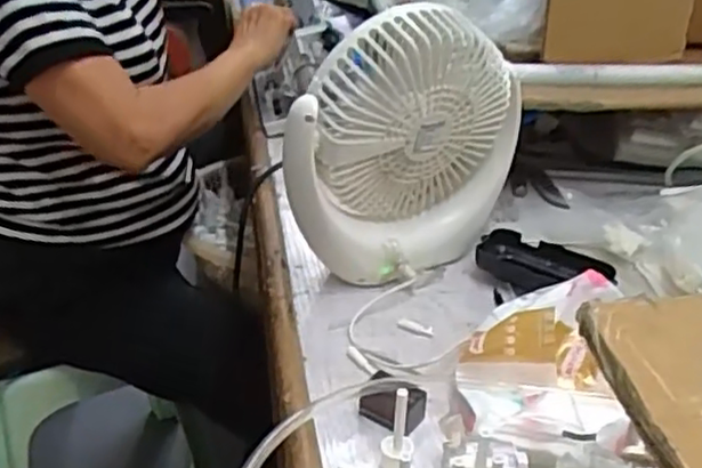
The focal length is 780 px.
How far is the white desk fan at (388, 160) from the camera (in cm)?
62.2
